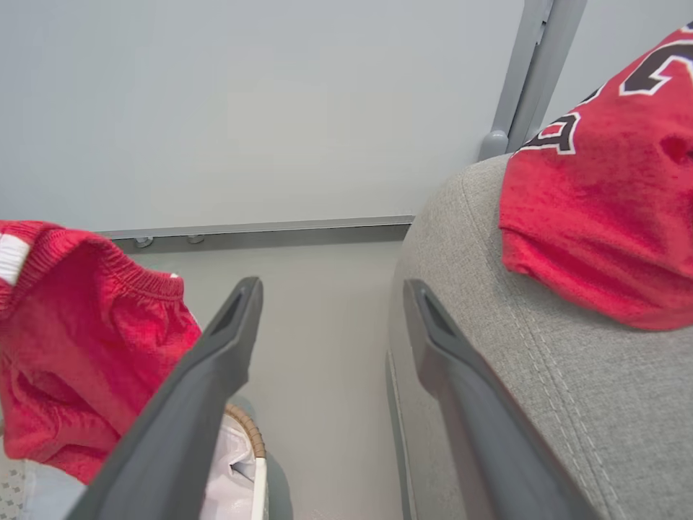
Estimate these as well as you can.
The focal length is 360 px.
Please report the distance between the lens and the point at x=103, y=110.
19.3in.

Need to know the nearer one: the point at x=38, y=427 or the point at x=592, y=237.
The point at x=592, y=237.

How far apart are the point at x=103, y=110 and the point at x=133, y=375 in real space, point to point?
17.4in.

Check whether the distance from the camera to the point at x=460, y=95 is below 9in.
No.

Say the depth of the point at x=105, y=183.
22.5in.

